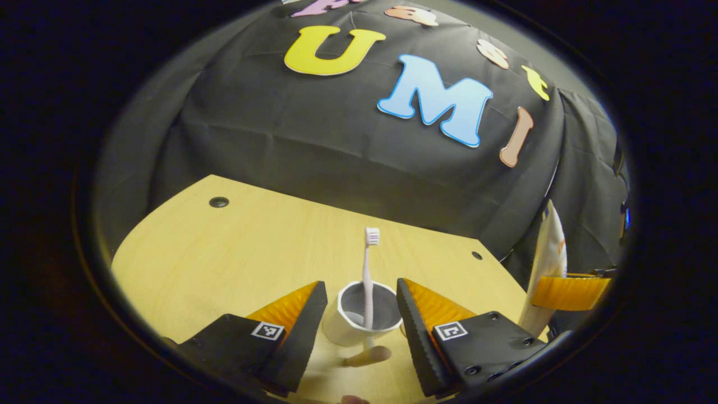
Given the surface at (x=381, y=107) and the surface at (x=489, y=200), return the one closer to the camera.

The surface at (x=381, y=107).

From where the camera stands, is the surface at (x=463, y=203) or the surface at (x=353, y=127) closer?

The surface at (x=353, y=127).

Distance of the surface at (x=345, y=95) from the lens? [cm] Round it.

Approx. 44 centimetres.

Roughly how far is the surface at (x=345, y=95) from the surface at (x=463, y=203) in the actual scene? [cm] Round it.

Approx. 62 centimetres.

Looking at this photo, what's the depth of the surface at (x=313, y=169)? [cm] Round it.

Approx. 55 centimetres.

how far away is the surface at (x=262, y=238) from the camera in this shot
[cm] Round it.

Approx. 34 centimetres.

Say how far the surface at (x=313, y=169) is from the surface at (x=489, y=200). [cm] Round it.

Approx. 73 centimetres.

